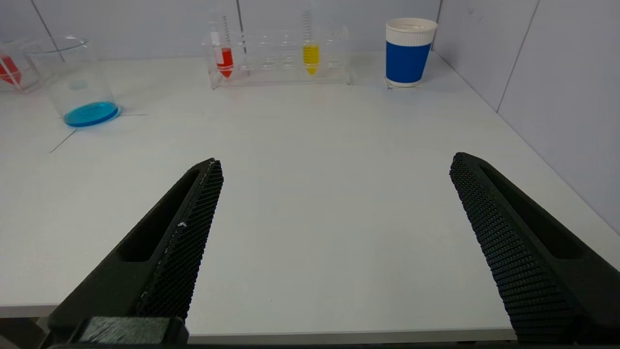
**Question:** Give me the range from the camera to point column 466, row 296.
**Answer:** 23.1 cm

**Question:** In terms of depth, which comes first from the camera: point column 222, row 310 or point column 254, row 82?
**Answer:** Point column 222, row 310

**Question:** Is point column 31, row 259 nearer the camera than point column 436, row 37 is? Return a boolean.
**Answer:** True

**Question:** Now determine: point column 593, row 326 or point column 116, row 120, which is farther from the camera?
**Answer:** Point column 116, row 120

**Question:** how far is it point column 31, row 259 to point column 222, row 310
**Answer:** 18.1 cm

